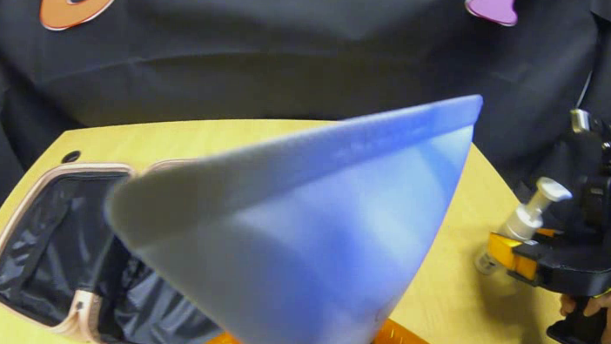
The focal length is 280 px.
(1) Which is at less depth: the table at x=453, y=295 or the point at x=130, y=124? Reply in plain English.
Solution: The table at x=453, y=295 is closer.
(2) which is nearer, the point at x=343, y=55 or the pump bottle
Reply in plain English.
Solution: I'd say the pump bottle.
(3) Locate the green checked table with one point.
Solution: I can't tell, because I don't see any green checked table.
